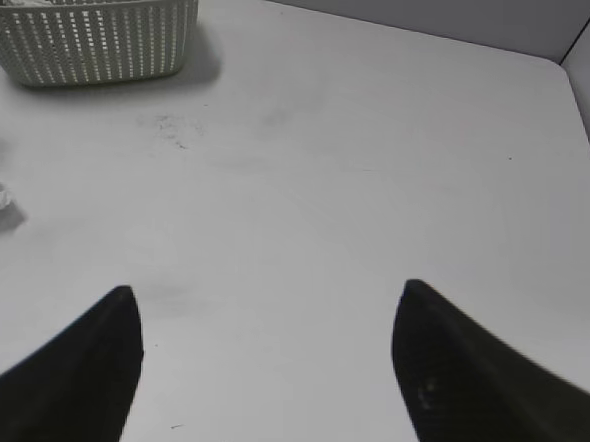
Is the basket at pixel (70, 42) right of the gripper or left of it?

Left.

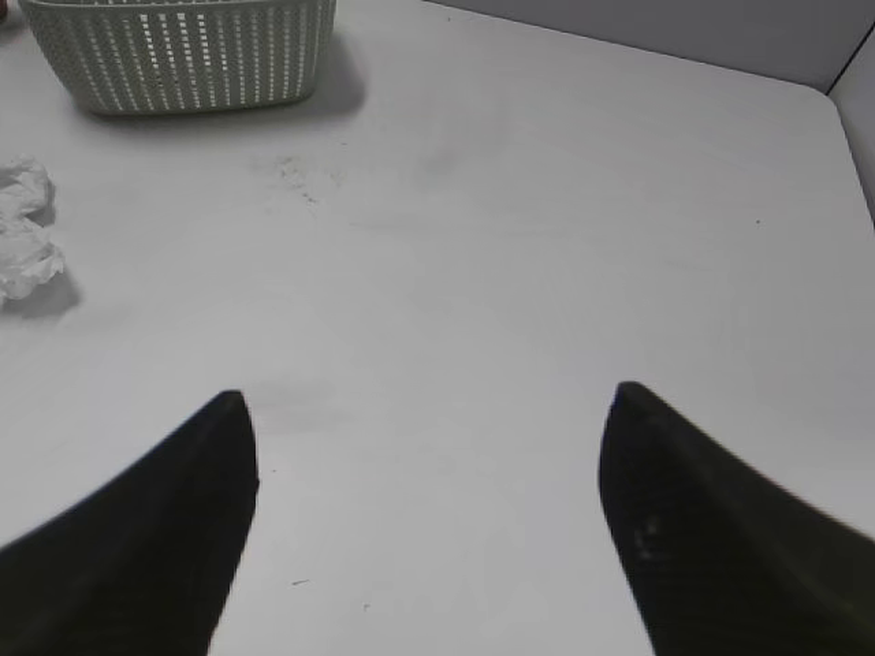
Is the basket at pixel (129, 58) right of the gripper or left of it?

Left.

